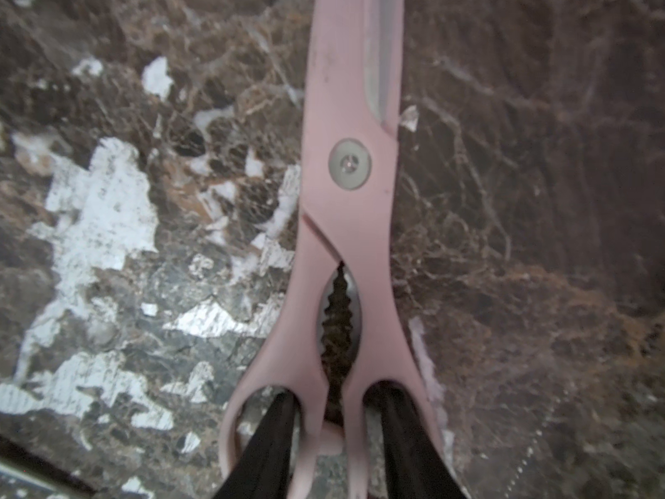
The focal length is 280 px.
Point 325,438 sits 9.6 centimetres from the camera.
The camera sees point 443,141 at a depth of 8.1 centimetres.
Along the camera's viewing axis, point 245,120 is 8.0 centimetres out.
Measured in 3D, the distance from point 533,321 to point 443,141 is 6.3 centimetres.
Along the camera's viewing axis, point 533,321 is 9.3 centimetres out.
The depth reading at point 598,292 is 9.1 centimetres.
